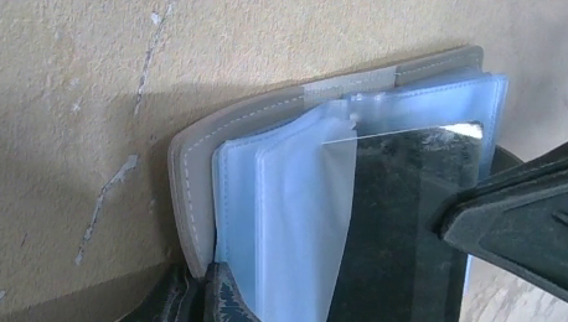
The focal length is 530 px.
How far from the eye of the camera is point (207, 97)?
0.460ft

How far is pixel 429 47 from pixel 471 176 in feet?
0.171

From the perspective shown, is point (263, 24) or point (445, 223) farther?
point (445, 223)

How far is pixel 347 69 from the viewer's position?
0.580 ft

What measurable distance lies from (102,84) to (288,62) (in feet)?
0.192

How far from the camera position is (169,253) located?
0.144 metres

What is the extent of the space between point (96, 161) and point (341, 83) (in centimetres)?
8.4

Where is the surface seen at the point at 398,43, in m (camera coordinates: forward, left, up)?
(0.193, -0.039, 0.041)

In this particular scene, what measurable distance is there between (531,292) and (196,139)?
322 millimetres

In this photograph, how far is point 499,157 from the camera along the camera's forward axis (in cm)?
22.0

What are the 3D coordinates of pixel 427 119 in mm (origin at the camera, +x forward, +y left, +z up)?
(183, -47, 14)

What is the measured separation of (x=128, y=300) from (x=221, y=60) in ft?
0.225

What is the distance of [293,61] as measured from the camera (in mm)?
159

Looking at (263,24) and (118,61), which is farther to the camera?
(263,24)

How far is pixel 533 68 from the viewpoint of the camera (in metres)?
0.275

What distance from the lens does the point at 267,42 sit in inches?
5.89

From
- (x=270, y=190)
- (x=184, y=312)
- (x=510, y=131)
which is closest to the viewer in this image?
(x=184, y=312)

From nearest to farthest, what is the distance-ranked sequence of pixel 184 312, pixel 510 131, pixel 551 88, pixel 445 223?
pixel 184 312
pixel 445 223
pixel 510 131
pixel 551 88

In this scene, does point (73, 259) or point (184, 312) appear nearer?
point (184, 312)

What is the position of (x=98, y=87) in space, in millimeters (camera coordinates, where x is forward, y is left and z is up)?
(118, 42, 17)

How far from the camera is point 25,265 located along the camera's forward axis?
0.115 meters

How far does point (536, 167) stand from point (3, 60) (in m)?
0.163

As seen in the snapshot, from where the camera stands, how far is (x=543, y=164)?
18.5 cm
